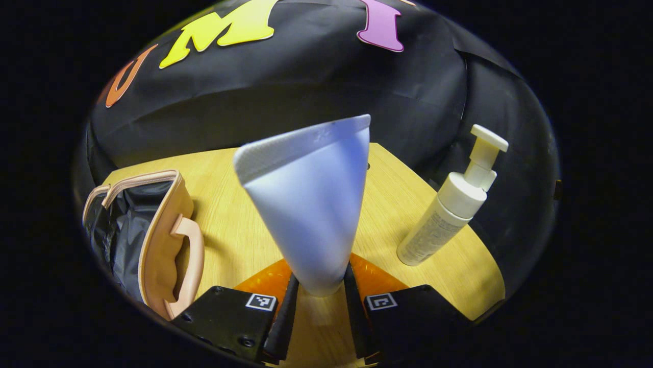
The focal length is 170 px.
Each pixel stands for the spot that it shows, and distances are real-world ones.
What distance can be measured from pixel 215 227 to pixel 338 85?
0.42m

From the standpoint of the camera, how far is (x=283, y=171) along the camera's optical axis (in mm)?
46

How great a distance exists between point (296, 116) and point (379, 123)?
0.778 feet

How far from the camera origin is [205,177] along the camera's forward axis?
272 millimetres

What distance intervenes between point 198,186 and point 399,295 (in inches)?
13.95

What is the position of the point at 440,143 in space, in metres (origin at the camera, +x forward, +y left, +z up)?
(0.486, -0.437, 0.182)

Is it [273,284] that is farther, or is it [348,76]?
[348,76]

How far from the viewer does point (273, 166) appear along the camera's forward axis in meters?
0.04

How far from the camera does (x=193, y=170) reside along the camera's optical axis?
286 millimetres

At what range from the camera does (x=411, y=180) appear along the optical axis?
0.33 meters

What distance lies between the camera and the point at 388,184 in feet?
1.01

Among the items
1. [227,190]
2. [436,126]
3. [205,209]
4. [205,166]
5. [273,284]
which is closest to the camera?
[273,284]

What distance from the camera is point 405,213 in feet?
0.80

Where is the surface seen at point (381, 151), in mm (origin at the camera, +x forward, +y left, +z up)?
(434, -159, 113)

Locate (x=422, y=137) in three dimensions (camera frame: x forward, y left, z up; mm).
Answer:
(456, -328, 185)

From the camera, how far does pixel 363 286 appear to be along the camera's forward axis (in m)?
0.08

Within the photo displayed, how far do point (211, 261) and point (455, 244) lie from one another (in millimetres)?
363

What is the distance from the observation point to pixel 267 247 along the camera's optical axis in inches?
7.09

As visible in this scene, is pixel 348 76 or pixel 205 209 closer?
pixel 205 209

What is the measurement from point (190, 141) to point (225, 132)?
0.387 ft

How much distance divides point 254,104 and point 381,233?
0.40m

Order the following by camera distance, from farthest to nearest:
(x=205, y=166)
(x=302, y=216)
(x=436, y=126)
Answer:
(x=436, y=126) → (x=205, y=166) → (x=302, y=216)

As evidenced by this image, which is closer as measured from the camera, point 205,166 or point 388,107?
point 205,166
